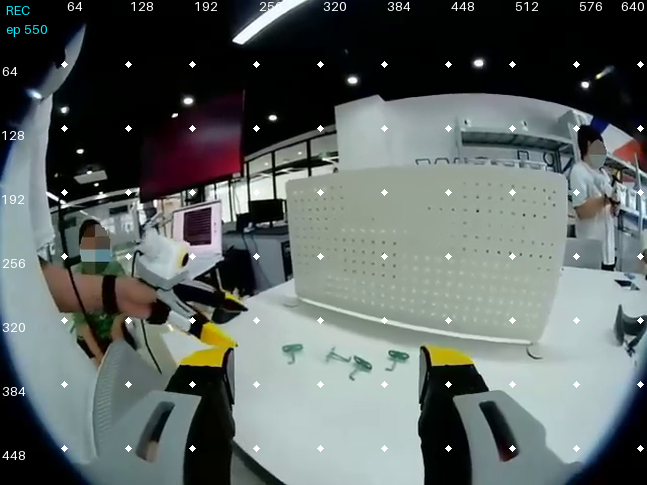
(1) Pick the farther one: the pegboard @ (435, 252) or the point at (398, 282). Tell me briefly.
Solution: The point at (398, 282), by depth.
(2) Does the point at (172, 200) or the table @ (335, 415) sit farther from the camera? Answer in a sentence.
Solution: The point at (172, 200) is deeper.
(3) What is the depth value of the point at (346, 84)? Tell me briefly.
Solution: Depth: 2.52m.
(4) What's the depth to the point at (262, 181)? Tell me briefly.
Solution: Close to 4.90m.
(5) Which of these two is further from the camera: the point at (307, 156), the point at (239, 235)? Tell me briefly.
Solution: Looks like the point at (307, 156).
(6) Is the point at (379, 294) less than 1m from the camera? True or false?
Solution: True.
